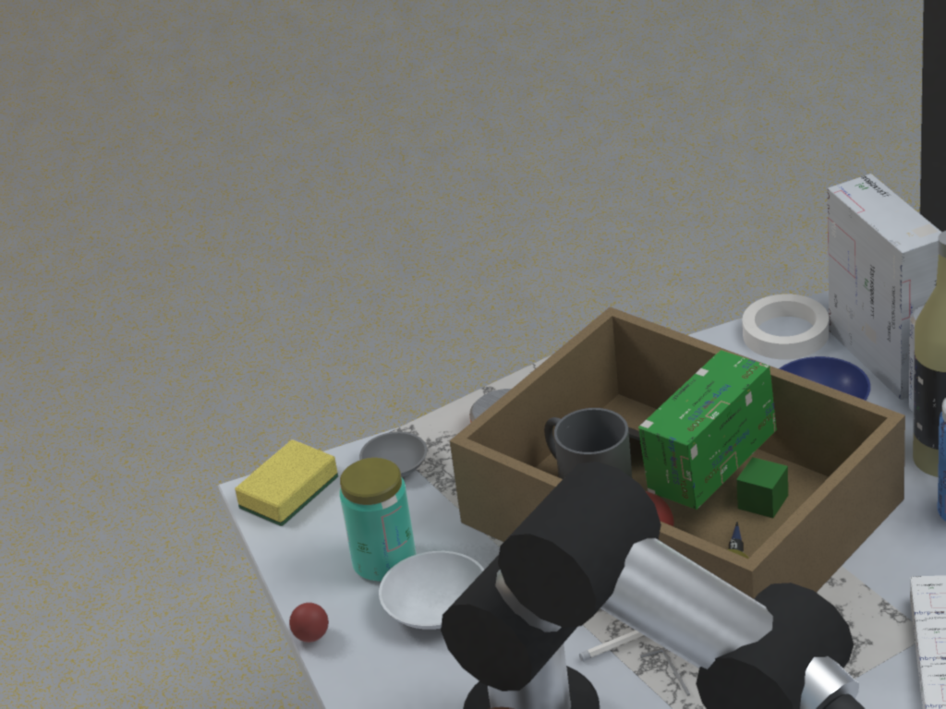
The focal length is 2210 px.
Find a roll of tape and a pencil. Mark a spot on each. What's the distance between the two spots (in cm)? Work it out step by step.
Roll of tape: pixel (787, 343), depth ≈ 269.6 cm
Pencil: pixel (610, 645), depth ≈ 232.6 cm
Offset in the image plane ≈ 39.9 cm
Depth offset = 269.6 − 232.6 = 37.0 cm
Total distance = √(offset in the image plane² + depth offset²) = √(39.9² + 37.0²) = 54.4 cm
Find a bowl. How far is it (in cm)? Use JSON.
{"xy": [426, 586], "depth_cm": 243.8}
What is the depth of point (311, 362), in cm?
390.0
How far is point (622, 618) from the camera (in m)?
2.043
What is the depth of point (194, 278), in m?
4.158
